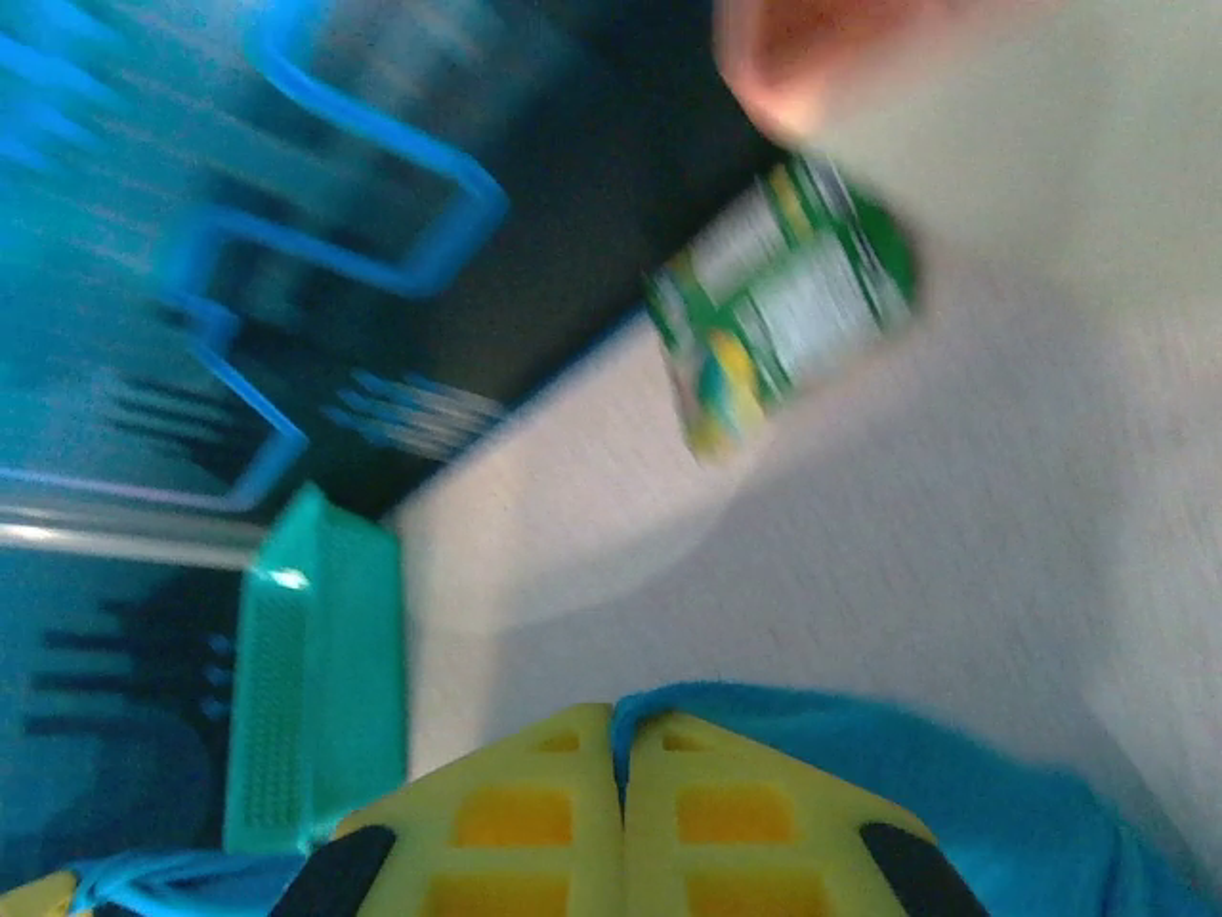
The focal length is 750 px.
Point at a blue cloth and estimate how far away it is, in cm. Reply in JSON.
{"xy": [1024, 831], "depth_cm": 26.1}
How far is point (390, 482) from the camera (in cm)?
82.5
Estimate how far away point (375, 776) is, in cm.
68.4
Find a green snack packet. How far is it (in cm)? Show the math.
Position in the image: (795, 281)
Opposite edges: (671, 366), (886, 214)
Span in pixels = sqrt((886 - 671)^2 + (366 - 214)^2) = 263 px
Physical span: about 15.6 cm
Distance = focal length * physical span / span in pixels = 750 * 15.6 / 263 = 44.5 cm
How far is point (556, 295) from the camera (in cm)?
55.0
